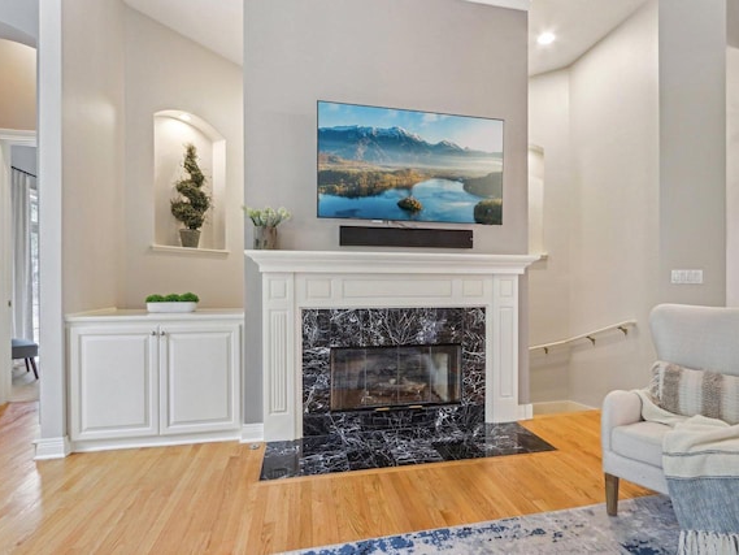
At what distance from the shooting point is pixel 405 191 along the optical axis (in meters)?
3.29

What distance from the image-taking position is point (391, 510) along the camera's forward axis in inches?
83.5

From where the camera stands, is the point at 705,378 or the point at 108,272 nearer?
the point at 705,378

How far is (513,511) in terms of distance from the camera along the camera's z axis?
2086 mm

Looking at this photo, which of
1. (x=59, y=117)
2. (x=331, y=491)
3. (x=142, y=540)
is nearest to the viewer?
(x=142, y=540)

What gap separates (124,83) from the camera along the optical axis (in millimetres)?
3743

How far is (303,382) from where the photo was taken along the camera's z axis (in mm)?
3137

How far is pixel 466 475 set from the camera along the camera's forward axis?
250cm

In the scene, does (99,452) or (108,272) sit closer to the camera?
(99,452)

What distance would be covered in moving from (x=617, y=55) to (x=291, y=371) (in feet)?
13.9

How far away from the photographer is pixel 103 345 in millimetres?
2929

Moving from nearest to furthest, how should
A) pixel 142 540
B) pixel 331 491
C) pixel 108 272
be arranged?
pixel 142 540 → pixel 331 491 → pixel 108 272

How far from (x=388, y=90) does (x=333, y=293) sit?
5.61 feet

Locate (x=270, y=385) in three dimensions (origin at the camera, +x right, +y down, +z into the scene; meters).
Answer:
(-0.72, 0.80, 3.06)

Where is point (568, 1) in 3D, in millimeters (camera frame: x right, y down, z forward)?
(1752, -2422, 3522)

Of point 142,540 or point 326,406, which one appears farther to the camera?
point 326,406

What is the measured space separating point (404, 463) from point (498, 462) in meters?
0.63

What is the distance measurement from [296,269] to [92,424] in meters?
1.74

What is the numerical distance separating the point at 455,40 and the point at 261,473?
11.8 ft

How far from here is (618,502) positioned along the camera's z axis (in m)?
2.15

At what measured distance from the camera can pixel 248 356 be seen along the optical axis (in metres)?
3.14

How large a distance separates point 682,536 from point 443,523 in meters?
1.00

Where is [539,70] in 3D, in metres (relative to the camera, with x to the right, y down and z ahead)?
(1.94, -2.35, 4.57)
